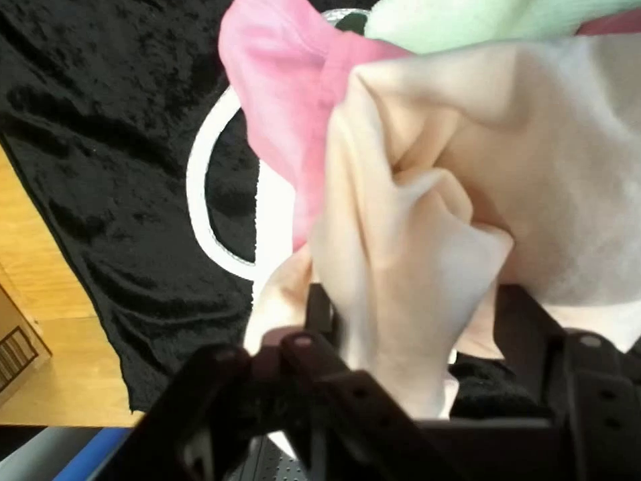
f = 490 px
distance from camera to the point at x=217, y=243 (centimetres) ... 38.3
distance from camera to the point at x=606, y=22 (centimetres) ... 18.4
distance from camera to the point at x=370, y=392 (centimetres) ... 9.5
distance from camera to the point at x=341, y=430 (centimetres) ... 8.7
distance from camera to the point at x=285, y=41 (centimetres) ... 19.4
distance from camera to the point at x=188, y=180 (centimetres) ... 36.0
